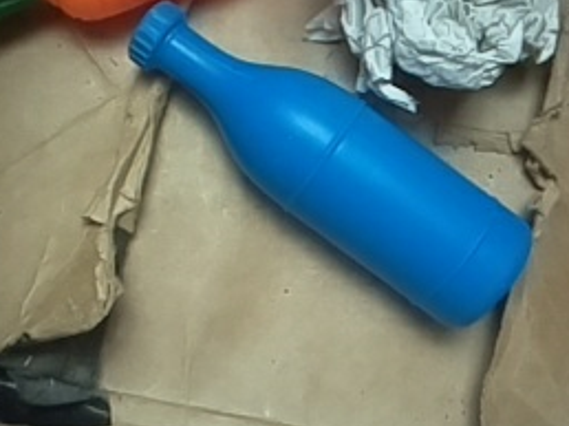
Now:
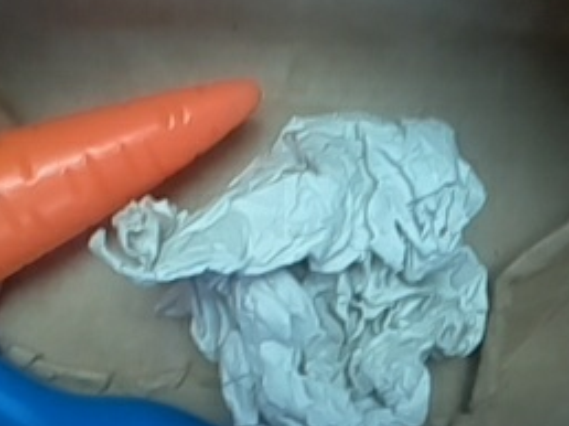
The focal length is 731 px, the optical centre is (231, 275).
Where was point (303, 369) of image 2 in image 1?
[430, 23]
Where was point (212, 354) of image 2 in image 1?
[355, 40]
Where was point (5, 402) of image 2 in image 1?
[202, 56]
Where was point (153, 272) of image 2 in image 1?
out of view
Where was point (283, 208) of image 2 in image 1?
out of view
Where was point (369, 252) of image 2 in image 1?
out of view
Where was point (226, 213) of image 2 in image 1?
out of view
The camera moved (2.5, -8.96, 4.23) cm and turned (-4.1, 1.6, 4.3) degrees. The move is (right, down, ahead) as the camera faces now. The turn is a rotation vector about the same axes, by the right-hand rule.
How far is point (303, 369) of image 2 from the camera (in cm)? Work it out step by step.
Same point in image 1: (430, 23)
Lens distortion: small
Without the rotation = (430, 23) rotated by (4.1, -1.6, -4.3) degrees = (392, -49)
Disparity in y = -49 - 369 = -418 px
Pixels from centre = -49 - 275 = -324 px
Depth = (focal length · move down - pixels from centre · move ahead) / disparity = (731 · (-8.96) - (-324) · 4.23) / (-418) = (-6549.76 - (-1370.52)) / (-418) = -5179.24 / (-418) = 12.4 cm
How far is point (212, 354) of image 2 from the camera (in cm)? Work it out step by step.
Same point in image 1: (355, 40)
Lens distortion: small
Without the rotation = (355, 40) rotated by (4.1, -1.6, -4.3) degrees = (317, -26)
Disparity in y = -26 - 354 = -380 px
Pixels from centre = -26 - 275 = -301 px
Depth = (focal length · move down - pixels from centre · move ahead) / disparity = (731 · (-8.96) - (-301) · 4.23) / (-380) = (-6549.76 - (-1273.23)) / (-380) = -5276.53 / (-380) = 13.9 cm
